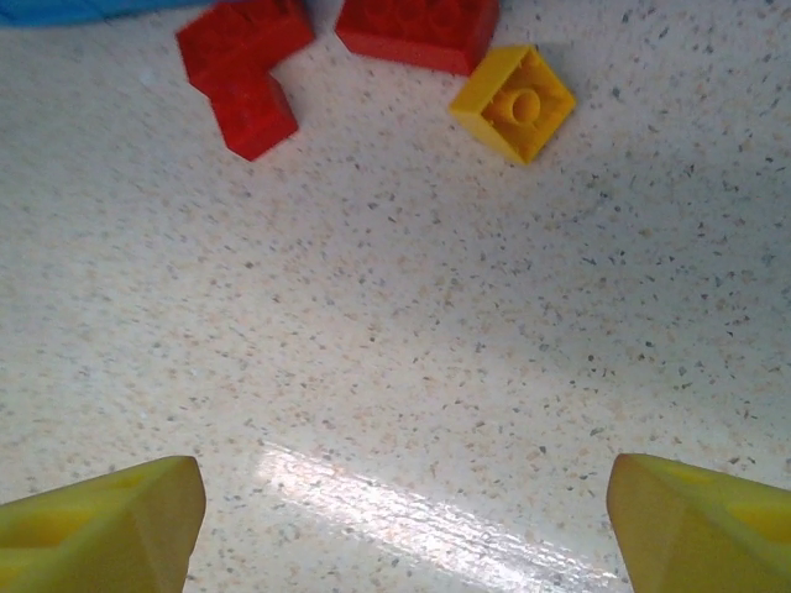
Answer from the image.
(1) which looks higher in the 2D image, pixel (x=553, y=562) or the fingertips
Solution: the fingertips
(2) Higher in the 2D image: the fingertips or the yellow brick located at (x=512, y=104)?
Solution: the yellow brick located at (x=512, y=104)
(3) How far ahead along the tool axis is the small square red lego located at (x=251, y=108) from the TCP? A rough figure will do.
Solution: about 18 centimeters
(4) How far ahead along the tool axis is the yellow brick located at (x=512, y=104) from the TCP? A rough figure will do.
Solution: about 13 centimeters
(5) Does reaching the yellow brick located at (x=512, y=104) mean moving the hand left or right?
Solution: right
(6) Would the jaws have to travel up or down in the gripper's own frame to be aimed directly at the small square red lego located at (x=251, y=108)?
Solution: up
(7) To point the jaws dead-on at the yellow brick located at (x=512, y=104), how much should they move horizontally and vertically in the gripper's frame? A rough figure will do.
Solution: 4 centimeters to the right, then 6 centimeters up
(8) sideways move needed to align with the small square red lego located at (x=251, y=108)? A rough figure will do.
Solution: 7 centimeters to the left
